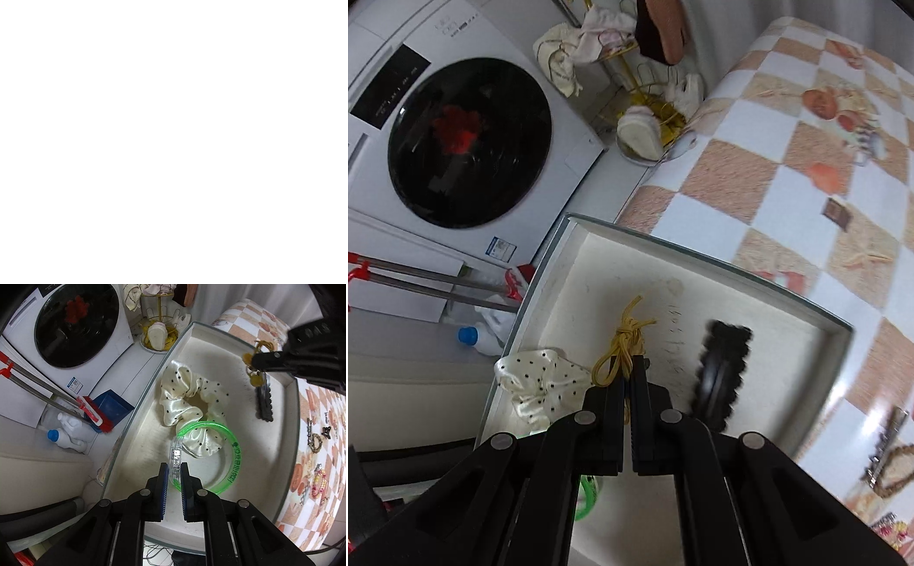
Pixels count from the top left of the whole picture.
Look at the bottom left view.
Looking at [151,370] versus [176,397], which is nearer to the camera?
[176,397]

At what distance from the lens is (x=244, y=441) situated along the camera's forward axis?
15.6 centimetres

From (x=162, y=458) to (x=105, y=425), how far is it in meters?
0.567

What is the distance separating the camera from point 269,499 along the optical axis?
0.138 m

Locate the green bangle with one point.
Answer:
(235, 455)

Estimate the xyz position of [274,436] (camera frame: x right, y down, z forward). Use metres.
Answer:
(0.152, 0.006, 0.160)

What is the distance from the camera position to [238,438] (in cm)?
15.6

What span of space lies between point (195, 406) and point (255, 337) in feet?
0.864

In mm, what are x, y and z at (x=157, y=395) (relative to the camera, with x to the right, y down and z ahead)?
(-21, -46, 161)

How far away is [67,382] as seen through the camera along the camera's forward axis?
508 mm

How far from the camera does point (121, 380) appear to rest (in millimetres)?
786

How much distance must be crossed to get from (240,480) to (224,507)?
3.92 inches

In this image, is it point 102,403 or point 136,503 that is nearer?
point 136,503

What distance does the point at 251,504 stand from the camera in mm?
59

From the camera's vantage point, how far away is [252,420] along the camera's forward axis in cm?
16.2

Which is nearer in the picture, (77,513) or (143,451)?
(143,451)

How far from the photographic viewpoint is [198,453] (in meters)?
0.138

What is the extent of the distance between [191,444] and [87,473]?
778 mm

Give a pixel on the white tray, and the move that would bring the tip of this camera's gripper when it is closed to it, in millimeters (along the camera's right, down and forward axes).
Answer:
[216, 334], offset (68, -192, 35)
